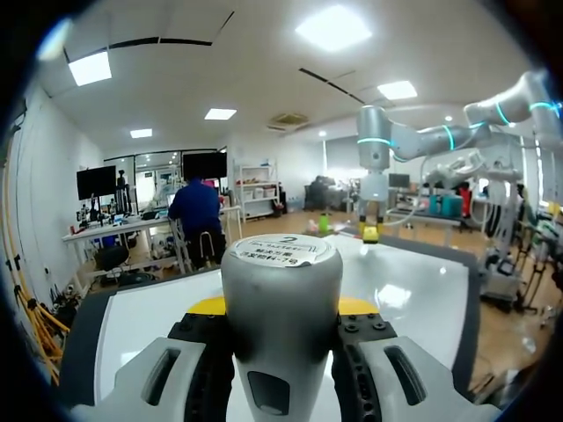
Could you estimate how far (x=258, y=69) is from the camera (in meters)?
1.95

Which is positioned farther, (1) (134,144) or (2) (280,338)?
(1) (134,144)

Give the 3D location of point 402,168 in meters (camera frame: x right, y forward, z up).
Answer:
(3.192, 4.275, 1.356)

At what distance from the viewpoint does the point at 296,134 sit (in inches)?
209.19

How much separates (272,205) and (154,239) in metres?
3.42

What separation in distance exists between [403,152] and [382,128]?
0.09 meters

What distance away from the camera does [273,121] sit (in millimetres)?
4306

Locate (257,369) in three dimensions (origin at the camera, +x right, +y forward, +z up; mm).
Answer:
(-15, 71, -78)

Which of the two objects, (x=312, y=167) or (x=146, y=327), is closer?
(x=146, y=327)

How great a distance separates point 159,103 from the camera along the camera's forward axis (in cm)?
227.2

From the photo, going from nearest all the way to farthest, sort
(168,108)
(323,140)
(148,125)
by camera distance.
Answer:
(168,108) < (148,125) < (323,140)

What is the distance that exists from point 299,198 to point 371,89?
398.2 cm

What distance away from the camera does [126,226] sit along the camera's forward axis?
1.37 metres

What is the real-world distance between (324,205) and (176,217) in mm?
4700

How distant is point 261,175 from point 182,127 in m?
2.63

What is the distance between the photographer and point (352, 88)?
245.9 cm

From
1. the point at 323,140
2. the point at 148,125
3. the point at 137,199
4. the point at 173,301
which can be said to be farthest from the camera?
the point at 323,140

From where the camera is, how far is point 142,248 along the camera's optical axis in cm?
283.1

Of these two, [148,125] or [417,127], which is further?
[417,127]

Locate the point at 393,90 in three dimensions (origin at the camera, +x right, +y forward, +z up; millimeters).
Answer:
(1798, 2180, 2137)

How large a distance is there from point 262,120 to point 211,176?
2683mm

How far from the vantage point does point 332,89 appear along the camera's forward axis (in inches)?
101.69

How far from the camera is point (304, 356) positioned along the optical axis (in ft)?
0.23
